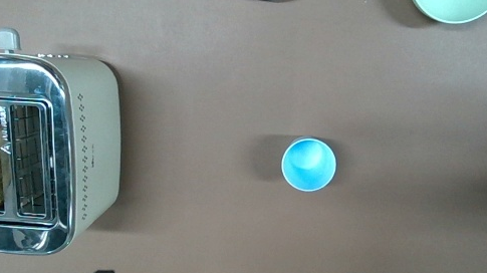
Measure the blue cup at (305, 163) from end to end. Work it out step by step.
True span ≈ 8.9 cm
Edge pixels: (284, 152), (333, 177)
Span in pixels = √((333 - 284)² + (177 - 152)²) = 55 px
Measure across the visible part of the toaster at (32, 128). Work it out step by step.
True span ≈ 25.3 cm
Edge pixels: (29, 55), (38, 253)
Span in pixels = √((38 - 29)² + (253 - 55)²) = 198 px
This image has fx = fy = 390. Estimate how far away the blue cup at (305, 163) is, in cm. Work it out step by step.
Distance = focal length · true span / span in pixels = 390 · 8.9 / 55 = 63.1 cm
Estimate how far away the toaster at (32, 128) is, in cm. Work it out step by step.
Distance = focal length · true span / span in pixels = 390 · 25.3 / 198 = 49.8 cm
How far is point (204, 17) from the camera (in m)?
0.599
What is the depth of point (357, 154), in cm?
63.7
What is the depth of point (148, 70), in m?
0.618
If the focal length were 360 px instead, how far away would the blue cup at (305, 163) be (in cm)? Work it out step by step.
Distance = focal length · true span / span in pixels = 360 · 8.9 / 55 = 58.3 cm
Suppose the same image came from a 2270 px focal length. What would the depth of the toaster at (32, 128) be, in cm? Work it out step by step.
Distance = focal length · true span / span in pixels = 2270 · 25.3 / 198 = 290.1 cm
